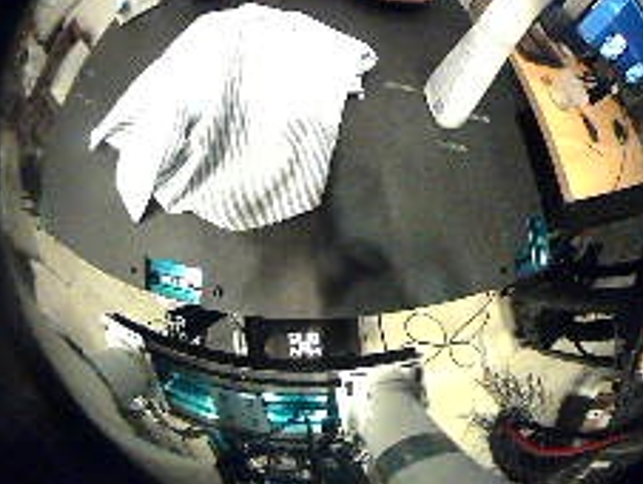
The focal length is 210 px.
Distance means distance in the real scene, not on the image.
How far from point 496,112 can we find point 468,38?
0.204 meters

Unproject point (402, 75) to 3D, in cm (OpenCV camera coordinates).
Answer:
(12.1, -26.3, 25.4)

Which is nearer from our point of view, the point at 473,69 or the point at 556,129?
the point at 473,69

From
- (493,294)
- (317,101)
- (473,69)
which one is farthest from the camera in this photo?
(493,294)

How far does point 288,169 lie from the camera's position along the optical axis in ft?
0.754

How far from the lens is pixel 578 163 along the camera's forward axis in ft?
0.795

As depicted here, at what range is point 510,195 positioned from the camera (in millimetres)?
244

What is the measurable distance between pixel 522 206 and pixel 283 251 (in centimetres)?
35.8

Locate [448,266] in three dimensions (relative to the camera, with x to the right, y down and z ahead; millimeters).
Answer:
(154, 40, 246)

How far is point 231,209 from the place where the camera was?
9.08 inches

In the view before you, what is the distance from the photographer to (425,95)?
251 millimetres

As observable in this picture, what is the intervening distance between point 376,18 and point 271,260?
0.478 metres

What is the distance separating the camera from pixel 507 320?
100.8cm

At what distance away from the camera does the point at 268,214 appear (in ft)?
0.810

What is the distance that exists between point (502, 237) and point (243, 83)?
436 mm

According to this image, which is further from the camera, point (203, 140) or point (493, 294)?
point (493, 294)

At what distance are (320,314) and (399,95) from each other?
32.0 cm

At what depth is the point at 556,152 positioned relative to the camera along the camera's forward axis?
25.4cm

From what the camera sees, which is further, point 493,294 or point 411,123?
point 493,294

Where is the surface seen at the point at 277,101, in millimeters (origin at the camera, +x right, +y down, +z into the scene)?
(-63, -161, 223)

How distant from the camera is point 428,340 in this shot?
1.039 m

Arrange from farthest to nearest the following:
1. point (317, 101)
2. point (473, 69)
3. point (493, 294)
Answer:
point (493, 294)
point (317, 101)
point (473, 69)

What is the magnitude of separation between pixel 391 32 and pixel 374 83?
15.9 cm
